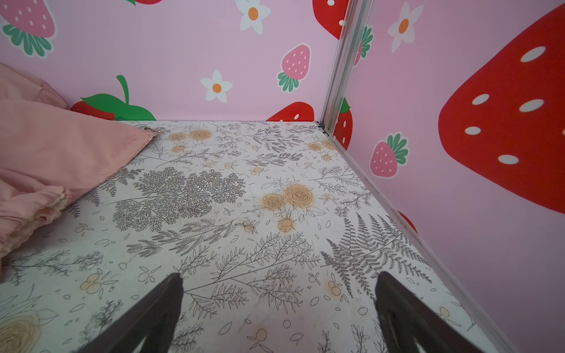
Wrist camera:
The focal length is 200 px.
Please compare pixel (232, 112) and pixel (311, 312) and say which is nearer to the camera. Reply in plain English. Pixel (311, 312) is closest.
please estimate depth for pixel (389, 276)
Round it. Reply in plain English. It's about 9 cm away.
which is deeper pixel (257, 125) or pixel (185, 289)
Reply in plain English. Pixel (257, 125), I'd say.
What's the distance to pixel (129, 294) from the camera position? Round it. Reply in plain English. 17 cm from the camera.
